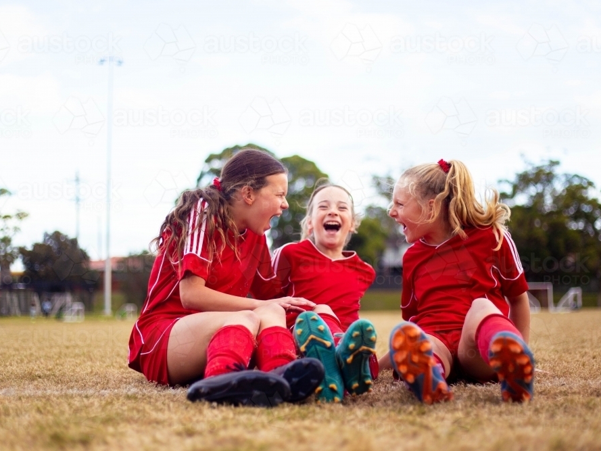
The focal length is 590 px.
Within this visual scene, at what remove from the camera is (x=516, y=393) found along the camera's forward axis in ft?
6.06

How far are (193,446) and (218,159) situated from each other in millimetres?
23952

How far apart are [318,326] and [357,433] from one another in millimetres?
706

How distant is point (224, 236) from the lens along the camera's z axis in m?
2.61

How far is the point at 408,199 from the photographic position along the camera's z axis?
281 cm

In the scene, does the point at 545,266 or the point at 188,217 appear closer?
the point at 188,217

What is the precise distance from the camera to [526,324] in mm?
2739

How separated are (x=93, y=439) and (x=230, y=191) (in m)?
1.57

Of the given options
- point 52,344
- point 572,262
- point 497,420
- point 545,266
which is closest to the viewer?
point 497,420

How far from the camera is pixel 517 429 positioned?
143cm

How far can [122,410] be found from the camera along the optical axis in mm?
1797

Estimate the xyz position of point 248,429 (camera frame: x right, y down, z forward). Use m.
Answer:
(-0.13, 0.50, 1.44)

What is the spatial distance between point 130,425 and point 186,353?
2.62ft

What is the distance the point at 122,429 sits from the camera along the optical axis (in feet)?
4.89

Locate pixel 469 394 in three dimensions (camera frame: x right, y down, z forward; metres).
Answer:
(0.60, 0.60, 2.08)

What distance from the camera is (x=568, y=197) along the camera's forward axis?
13.9 metres

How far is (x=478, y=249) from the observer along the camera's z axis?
267 cm

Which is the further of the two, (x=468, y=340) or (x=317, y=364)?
(x=468, y=340)

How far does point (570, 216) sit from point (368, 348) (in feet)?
44.0

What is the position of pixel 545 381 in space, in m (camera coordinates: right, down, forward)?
(1.05, 0.67, 2.50)

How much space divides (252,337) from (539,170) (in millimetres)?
16776

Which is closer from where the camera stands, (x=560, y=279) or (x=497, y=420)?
(x=497, y=420)

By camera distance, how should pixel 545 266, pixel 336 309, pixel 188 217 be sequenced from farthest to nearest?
pixel 545 266
pixel 336 309
pixel 188 217
